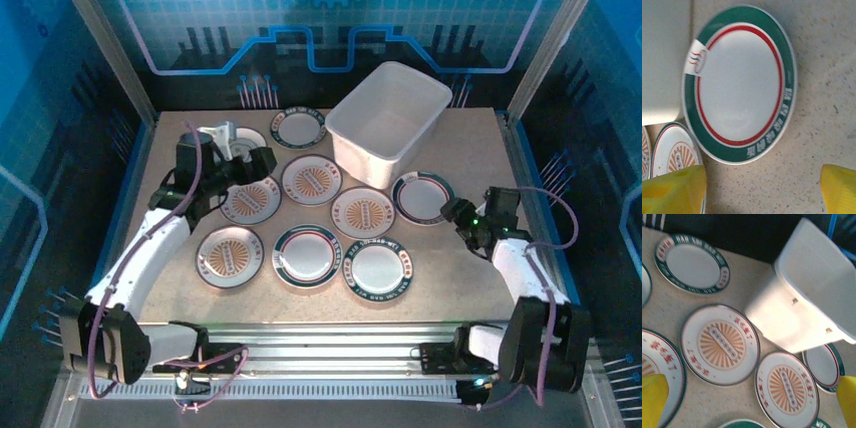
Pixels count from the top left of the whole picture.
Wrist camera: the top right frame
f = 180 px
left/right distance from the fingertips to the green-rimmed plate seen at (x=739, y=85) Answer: Left 2.7 centimeters
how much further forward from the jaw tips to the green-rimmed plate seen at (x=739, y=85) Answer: 13.3 centimeters
